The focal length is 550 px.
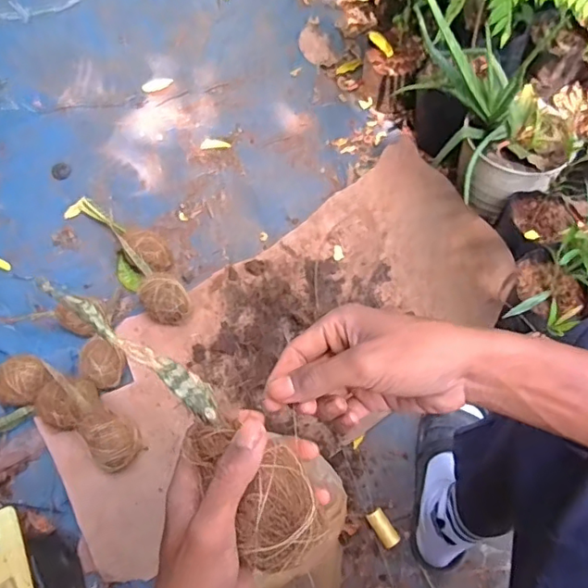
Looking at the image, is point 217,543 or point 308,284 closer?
point 217,543

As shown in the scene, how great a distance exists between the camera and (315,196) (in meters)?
1.067

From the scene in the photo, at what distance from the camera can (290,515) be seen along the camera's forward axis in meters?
0.296

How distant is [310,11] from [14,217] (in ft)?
2.608

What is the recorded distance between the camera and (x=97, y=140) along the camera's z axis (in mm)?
1132

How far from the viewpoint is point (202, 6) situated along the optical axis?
127.3 cm

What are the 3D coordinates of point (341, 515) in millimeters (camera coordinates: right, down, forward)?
(55, 257, 626)

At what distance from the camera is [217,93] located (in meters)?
1.203

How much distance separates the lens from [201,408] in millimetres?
308

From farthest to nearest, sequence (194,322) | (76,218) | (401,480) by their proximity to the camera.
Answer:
1. (76,218)
2. (194,322)
3. (401,480)

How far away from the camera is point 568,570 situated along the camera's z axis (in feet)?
1.319

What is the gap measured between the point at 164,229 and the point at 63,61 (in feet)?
1.532

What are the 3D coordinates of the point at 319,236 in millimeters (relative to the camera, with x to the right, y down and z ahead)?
(49, -104, 1023)

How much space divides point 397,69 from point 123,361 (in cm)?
72.8

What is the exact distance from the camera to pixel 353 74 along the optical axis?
4.001ft

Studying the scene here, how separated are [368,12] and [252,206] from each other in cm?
59.1

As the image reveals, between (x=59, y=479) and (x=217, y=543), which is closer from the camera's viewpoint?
(x=217, y=543)

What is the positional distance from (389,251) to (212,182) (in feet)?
1.245

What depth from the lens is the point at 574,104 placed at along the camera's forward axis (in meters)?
1.008

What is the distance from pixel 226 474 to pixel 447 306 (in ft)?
2.262

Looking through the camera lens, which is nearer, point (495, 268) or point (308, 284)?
point (495, 268)

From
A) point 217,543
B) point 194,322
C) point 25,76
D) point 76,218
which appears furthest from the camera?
point 25,76

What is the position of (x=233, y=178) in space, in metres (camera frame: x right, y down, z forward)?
(-0.117, -0.227, 1.105)
